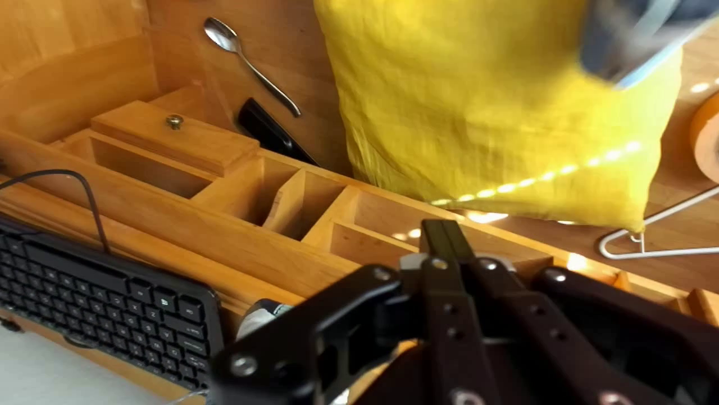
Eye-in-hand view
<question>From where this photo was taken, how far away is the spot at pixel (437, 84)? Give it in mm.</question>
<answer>490 millimeters.</answer>
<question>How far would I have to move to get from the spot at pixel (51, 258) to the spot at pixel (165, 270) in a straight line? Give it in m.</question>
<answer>0.119 meters.</answer>
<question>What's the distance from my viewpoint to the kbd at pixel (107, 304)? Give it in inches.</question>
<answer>14.2 inches.</answer>
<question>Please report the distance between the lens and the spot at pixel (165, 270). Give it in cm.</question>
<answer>31.7 centimeters.</answer>
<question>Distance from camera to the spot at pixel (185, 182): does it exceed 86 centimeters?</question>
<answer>No.</answer>
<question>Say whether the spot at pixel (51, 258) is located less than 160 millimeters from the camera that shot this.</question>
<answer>No.</answer>
